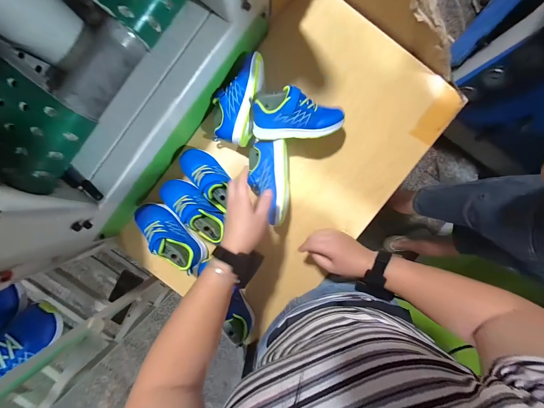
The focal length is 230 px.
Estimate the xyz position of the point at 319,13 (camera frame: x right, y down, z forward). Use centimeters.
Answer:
(11.2, -44.4, 54.4)

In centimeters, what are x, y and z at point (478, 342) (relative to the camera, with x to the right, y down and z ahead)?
(28.8, 19.3, 32.4)

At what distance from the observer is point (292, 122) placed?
18.92 inches

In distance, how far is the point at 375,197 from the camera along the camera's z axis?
55.5 centimetres

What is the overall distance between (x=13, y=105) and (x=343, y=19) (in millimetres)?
629

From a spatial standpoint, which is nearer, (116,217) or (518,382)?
(518,382)

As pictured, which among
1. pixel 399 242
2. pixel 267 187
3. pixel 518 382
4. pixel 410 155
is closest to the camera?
pixel 518 382

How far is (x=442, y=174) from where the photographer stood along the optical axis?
1.335m

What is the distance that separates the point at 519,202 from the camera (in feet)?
1.644

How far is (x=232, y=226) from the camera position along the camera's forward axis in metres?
0.391

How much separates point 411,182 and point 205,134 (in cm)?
121.2

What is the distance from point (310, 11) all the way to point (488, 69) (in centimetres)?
68.3

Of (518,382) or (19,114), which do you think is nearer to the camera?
(518,382)

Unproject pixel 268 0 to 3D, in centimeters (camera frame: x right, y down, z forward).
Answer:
(-0.8, -41.0, 47.0)

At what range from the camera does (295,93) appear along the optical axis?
46.9cm

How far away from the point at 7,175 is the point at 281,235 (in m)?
0.483

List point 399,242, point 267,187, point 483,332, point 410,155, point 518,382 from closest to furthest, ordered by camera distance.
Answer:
1. point 518,382
2. point 483,332
3. point 267,187
4. point 410,155
5. point 399,242

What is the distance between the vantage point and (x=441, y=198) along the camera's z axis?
28.99 inches

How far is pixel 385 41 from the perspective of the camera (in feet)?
1.704

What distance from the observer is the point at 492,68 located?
77.4 centimetres

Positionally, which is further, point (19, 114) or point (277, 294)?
point (277, 294)

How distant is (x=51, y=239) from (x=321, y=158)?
0.564 m

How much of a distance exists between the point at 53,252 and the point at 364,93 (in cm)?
70.5
